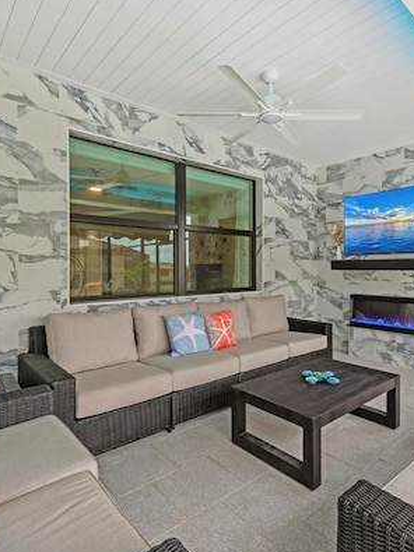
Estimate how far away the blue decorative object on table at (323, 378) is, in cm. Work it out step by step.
Opposite edges: (302, 377), (338, 378)
Physical size ≈ 27.4 cm
Size in the image = √((338 - 302)² + (378 - 377)²) = 36 px
Focal length ≈ 350 px
Distance from the camera = focal length · physical size / size in the image = 350 · 27.4 / 36 = 266.4 cm
